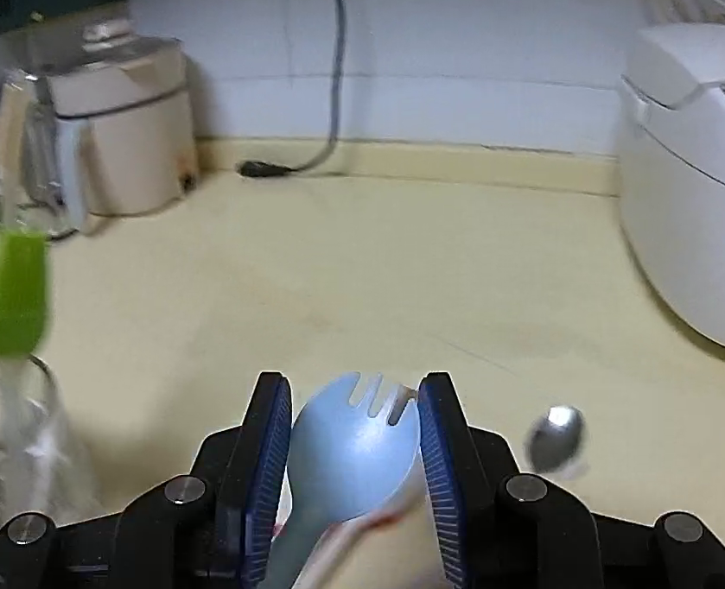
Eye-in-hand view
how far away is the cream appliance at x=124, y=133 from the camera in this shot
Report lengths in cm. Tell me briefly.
Somewhere near 51.8 cm.
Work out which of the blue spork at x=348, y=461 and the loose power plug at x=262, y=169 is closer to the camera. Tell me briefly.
The blue spork is closer.
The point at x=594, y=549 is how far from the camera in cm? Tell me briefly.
I'd say 6.5 cm.
